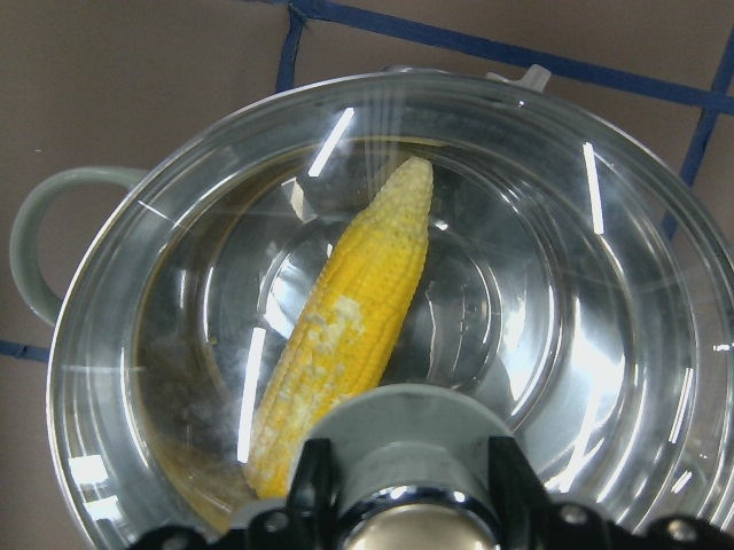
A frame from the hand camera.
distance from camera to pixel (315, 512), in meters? 0.119 m
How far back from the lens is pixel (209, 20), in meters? 0.290 m
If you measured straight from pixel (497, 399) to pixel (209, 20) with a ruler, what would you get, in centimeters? 26.1 cm
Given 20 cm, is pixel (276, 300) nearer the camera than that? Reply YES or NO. NO
